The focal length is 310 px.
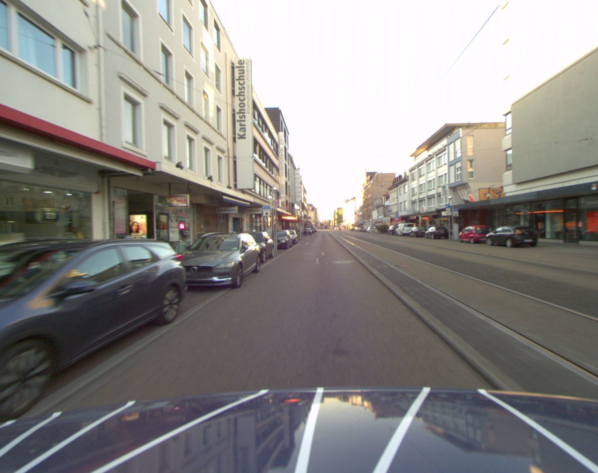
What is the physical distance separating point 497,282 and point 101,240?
11481mm

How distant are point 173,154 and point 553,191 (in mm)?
22208

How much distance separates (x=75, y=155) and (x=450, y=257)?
14.3m

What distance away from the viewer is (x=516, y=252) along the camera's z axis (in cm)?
1703

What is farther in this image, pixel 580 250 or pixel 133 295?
pixel 580 250

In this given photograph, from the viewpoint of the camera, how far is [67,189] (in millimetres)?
8564

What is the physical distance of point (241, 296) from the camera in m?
8.22

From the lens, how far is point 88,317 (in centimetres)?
363

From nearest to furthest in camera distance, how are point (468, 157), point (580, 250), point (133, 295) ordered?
point (133, 295) → point (580, 250) → point (468, 157)

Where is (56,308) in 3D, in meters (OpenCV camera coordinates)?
(-2.34, 0.69, 3.25)

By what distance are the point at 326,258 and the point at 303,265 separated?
2.87 meters

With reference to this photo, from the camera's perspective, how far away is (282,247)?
928 inches

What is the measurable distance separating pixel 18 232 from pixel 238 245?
6591mm

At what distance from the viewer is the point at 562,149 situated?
65.4 feet

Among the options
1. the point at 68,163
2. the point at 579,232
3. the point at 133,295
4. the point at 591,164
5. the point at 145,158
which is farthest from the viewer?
the point at 579,232

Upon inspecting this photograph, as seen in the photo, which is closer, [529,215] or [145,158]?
[145,158]

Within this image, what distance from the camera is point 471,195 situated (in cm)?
3628

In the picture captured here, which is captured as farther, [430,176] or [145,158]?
[430,176]

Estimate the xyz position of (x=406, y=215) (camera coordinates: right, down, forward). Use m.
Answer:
(20.55, -3.99, 58.08)

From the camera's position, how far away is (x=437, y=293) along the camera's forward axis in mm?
7054

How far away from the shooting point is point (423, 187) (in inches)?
2083

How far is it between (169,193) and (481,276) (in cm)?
1144

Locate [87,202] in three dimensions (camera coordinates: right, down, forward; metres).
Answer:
(-6.12, -1.00, 9.61)
